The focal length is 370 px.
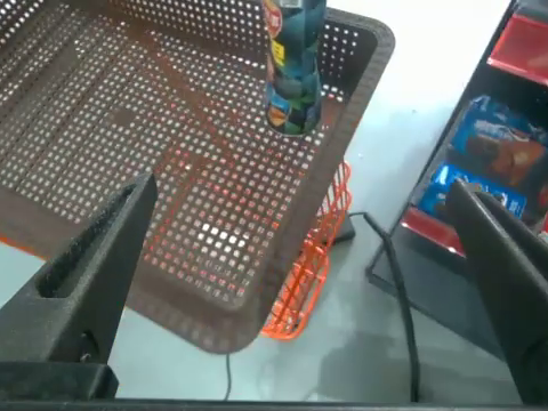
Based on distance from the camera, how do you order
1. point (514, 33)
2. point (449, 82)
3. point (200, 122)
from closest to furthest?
point (514, 33) → point (200, 122) → point (449, 82)

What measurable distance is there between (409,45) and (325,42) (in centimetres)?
117.5

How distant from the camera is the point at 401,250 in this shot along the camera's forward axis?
1.042 m

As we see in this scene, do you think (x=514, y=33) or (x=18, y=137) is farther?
(x=18, y=137)

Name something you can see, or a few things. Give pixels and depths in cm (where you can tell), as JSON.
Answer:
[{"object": "orange wire cart", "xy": [305, 284]}, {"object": "brown perforated basket", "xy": [78, 136], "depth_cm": 44.7}]

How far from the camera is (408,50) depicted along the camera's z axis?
140.9 cm

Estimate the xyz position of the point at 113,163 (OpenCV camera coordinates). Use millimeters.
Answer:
(-182, -47, 431)

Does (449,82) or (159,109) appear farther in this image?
(449,82)

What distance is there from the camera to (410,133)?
127.7 centimetres

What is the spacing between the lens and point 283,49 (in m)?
0.307

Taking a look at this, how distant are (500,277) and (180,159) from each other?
37.2 centimetres

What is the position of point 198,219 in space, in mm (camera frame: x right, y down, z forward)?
(-78, 15, 395)

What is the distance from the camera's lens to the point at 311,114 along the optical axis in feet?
1.304

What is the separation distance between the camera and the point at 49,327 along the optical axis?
73mm

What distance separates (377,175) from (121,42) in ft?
2.988

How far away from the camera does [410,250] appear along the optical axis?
1039 millimetres

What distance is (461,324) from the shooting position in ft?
3.140

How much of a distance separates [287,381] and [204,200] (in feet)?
2.583
